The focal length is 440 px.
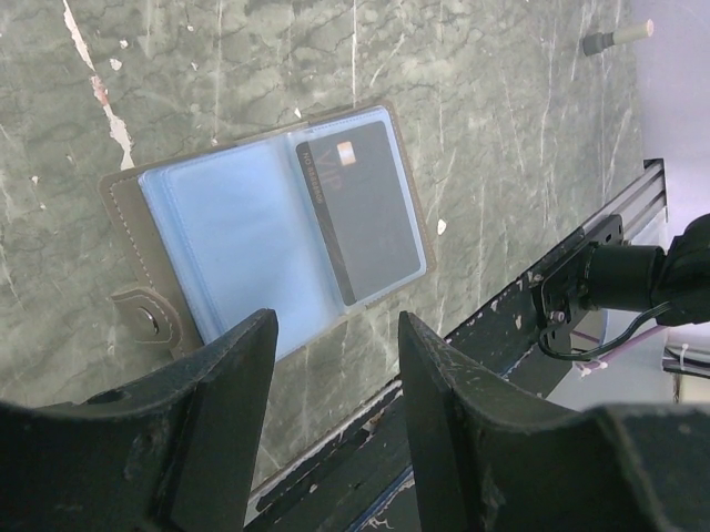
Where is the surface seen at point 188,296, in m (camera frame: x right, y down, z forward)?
(-0.065, 0.011, 0.171)

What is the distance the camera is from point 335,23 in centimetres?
22.7

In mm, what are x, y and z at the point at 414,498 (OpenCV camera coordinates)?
(38, 146, 275)

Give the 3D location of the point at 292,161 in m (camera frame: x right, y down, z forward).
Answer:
(-0.029, -0.050, 0.203)

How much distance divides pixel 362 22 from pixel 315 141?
3.29 inches

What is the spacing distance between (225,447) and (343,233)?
14.3 cm

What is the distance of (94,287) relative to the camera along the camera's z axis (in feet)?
0.527

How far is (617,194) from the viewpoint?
50.2cm

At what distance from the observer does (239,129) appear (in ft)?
0.640

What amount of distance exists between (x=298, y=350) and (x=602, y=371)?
42.9 cm

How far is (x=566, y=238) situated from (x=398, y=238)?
0.253 metres

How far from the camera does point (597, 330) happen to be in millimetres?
461

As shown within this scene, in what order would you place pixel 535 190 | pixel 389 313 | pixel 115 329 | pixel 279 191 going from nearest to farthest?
pixel 115 329 → pixel 279 191 → pixel 389 313 → pixel 535 190

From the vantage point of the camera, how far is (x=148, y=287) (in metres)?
0.165

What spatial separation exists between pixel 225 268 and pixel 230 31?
105mm

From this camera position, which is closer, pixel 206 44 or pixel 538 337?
pixel 206 44

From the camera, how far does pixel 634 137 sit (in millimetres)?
532

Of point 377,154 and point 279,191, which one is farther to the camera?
point 377,154

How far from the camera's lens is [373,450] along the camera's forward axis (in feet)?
0.850

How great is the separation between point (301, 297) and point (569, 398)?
357 mm

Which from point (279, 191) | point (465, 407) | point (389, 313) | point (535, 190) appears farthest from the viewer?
point (535, 190)

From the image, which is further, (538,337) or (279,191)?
(538,337)

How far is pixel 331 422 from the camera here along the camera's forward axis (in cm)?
23.8
